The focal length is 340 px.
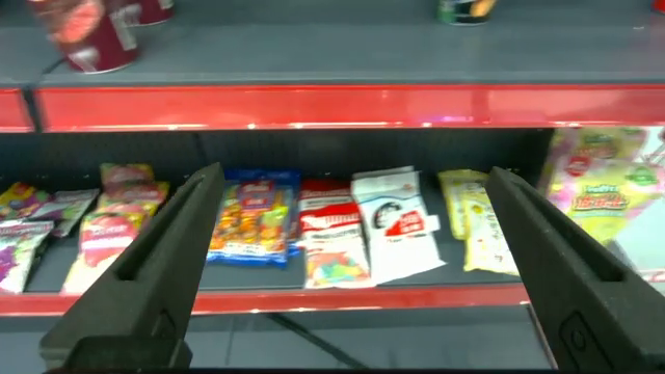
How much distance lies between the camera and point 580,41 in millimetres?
382

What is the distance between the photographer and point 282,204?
2.294 feet

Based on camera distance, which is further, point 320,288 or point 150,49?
point 320,288

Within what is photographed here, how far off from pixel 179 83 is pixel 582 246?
12.65 inches

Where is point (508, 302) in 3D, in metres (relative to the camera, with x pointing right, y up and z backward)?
(0.334, -0.211, -0.651)

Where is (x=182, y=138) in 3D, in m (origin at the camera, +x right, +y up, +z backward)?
(-0.321, 0.114, -0.717)

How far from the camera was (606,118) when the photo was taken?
1.084 feet

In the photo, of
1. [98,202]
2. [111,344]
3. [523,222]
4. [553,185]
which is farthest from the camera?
[98,202]

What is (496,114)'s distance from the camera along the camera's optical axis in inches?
12.80

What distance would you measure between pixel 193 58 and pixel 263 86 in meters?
0.093

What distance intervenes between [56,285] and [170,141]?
0.333 metres

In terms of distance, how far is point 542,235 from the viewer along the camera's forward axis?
0.094m

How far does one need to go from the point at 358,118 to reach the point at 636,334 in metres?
0.276

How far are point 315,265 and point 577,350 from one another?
0.561 meters

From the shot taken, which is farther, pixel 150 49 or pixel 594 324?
pixel 150 49

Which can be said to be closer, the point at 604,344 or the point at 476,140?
the point at 604,344

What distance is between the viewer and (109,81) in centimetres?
31.0

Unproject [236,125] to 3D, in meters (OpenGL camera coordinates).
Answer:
(-0.092, 0.064, -0.321)

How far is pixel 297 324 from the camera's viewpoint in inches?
37.11

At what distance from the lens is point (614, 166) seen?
581mm

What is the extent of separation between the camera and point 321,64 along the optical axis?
1.094 ft

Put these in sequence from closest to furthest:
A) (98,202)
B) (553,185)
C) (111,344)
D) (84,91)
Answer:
(111,344), (84,91), (553,185), (98,202)

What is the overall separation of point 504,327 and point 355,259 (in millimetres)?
602
